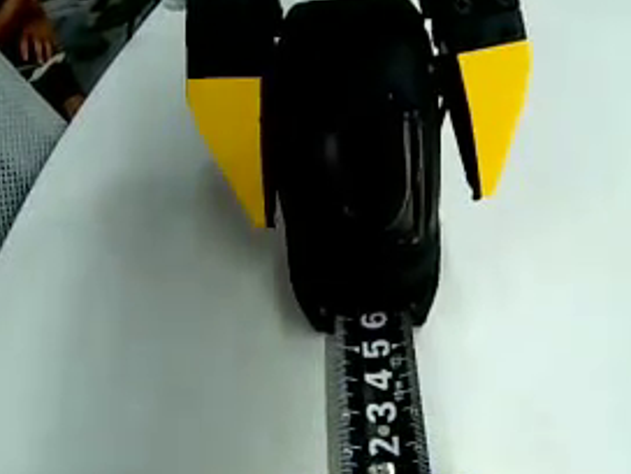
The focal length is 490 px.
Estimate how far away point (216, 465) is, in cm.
13.4
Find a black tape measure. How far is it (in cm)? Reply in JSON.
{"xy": [372, 349], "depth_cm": 14.2}
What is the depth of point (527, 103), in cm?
23.4
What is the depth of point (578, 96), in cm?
23.9
